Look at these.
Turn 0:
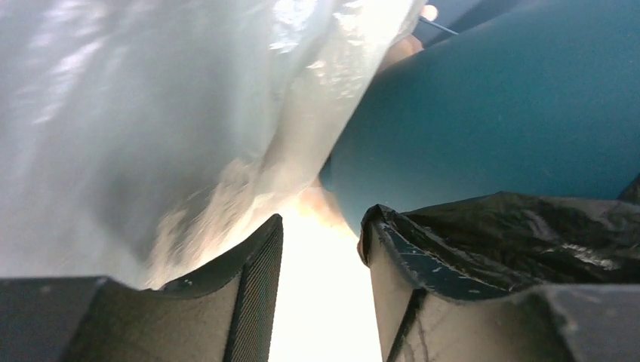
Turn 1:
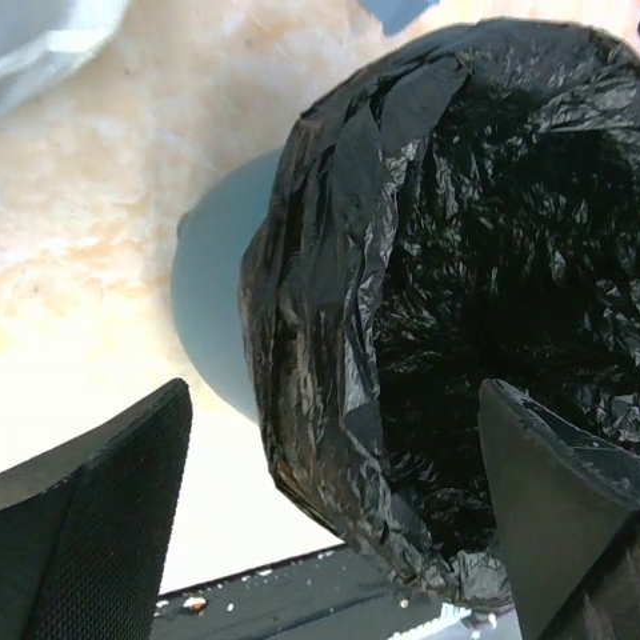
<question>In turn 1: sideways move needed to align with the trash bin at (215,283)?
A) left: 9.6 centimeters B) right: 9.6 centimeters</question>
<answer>A) left: 9.6 centimeters</answer>
